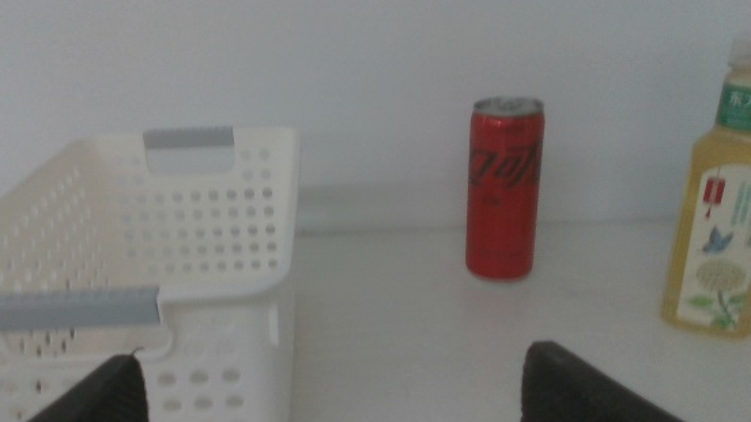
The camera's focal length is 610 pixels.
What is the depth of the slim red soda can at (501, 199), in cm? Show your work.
Physical size ≈ 14.7 cm
Opposite edges: (496, 277), (509, 98)
Apparent size = √((509 − 496)² + (277 − 98)²) = 179 px
Distance = focal length × physical size ÷ apparent size = 610 × 14.7 ÷ 179 = 50.1 cm
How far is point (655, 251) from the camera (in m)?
0.574
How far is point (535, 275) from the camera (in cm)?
54.4
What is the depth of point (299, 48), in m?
0.561
